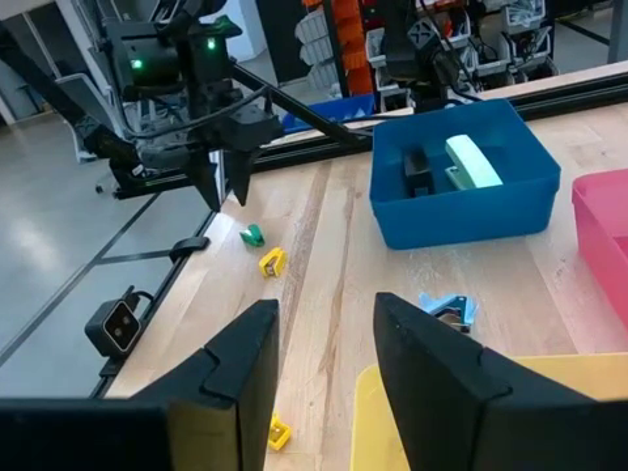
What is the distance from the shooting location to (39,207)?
12.339ft

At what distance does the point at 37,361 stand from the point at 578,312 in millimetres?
2210

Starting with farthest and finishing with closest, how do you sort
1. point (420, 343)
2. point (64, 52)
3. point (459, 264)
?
point (64, 52) > point (459, 264) > point (420, 343)

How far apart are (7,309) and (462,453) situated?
2.992 metres

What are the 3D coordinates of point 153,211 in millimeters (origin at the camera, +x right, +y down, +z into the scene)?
(-1209, -182, 3098)

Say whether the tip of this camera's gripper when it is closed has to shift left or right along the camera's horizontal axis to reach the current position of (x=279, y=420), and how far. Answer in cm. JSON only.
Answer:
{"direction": "left", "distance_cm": 3.0}

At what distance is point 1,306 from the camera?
95.18 inches

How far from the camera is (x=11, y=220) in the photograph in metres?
3.652

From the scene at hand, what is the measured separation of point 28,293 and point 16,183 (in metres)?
2.640

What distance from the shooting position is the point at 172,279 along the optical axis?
558mm

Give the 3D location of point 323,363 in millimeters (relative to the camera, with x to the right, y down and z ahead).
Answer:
(8, 113, 375)

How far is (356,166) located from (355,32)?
210.6cm

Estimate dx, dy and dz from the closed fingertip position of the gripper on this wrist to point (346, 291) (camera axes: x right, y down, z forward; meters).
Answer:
(0.030, 0.040, 0.340)

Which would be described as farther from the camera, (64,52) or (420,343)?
(64,52)

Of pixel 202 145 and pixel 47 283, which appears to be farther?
pixel 47 283

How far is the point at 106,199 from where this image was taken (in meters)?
3.503

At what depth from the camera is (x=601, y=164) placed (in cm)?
53.0

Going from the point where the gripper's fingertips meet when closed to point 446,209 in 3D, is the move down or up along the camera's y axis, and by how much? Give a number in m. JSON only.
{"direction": "up", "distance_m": 0.045}

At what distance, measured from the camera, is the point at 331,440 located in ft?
1.022

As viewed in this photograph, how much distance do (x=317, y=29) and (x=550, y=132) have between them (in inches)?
87.82

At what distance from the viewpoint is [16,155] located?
16.016 ft

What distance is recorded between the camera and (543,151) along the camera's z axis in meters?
0.459

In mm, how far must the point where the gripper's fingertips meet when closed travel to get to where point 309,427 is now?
251

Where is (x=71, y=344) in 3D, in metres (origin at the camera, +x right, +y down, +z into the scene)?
(-1.161, 0.523, 1.925)

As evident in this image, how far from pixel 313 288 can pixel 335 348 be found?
0.095m

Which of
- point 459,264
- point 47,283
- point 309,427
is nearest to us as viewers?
point 309,427
